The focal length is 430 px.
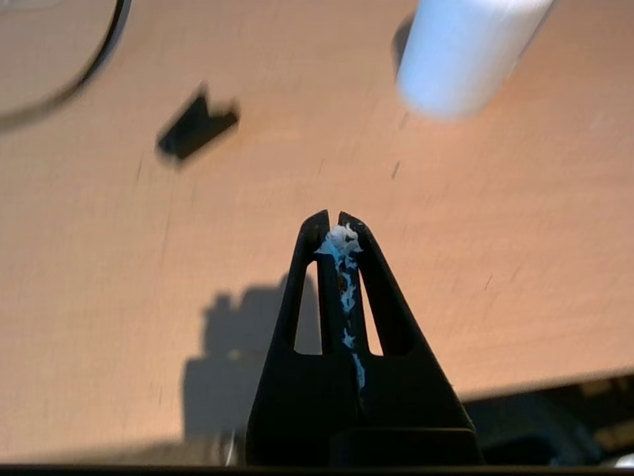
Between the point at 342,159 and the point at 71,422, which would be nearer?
the point at 71,422

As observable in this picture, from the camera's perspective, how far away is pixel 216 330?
0.259m

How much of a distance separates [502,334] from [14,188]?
0.336 metres

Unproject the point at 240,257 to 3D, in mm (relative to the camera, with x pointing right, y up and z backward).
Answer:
(-51, -13, -280)

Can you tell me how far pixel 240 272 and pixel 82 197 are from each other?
0.407 feet

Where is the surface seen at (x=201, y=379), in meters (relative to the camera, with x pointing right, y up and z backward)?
(-0.067, -0.083, -0.246)

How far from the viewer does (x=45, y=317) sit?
0.843ft

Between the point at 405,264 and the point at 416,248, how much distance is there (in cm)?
1.5

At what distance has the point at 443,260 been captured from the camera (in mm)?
287

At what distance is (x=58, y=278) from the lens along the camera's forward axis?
269mm

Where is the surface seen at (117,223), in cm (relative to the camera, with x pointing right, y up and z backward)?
(-13.5, 1.0, -28.5)

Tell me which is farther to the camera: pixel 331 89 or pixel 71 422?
pixel 331 89

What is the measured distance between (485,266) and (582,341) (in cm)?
7.1

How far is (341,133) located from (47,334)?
0.239 m

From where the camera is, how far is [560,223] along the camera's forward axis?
0.305 metres

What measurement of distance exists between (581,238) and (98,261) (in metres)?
0.325

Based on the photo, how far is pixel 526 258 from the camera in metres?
0.292

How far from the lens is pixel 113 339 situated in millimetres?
253

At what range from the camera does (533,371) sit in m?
0.257

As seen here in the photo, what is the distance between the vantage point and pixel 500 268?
0.288 meters

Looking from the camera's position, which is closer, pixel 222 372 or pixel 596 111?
pixel 222 372
